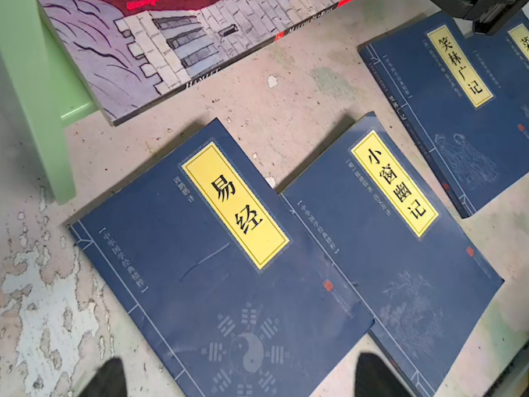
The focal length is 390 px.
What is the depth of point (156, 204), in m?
0.277
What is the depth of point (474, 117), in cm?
41.2
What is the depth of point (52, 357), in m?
0.239
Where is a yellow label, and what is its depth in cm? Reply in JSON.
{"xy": [210, 170], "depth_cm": 29.3}
